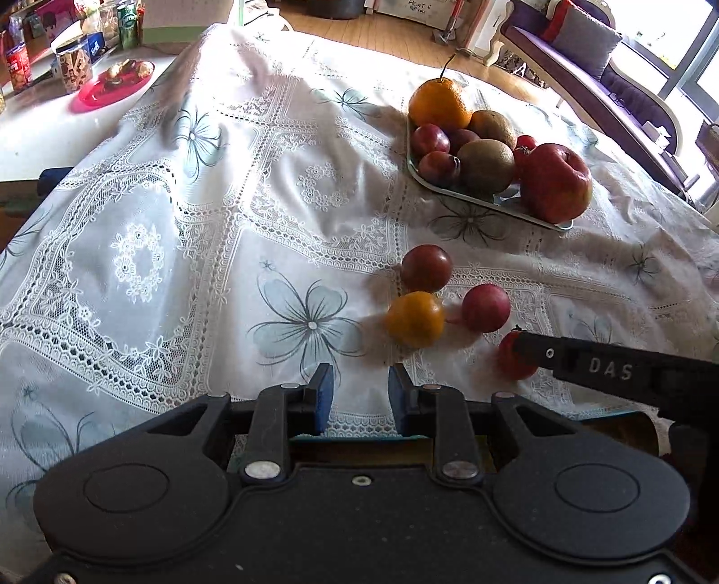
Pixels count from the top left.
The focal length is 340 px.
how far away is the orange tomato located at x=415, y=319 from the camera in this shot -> 21.1 centimeters
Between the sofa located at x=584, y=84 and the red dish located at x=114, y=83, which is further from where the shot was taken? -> the sofa
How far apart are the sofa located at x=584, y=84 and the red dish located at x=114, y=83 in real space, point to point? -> 171.2 centimeters
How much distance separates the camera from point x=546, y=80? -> 129.4 centimeters
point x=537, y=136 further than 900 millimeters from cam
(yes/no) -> no
